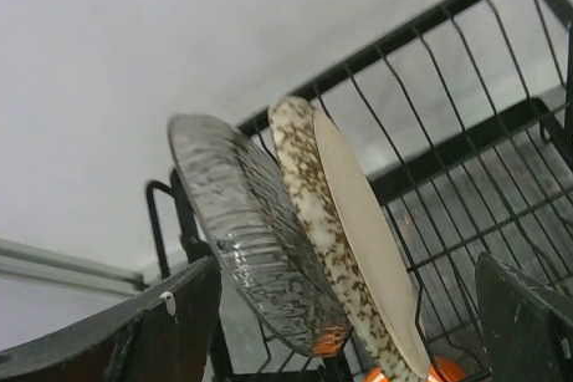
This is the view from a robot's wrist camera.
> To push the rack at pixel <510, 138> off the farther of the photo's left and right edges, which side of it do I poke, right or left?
Right.
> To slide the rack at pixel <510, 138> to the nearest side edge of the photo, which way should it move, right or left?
Right.
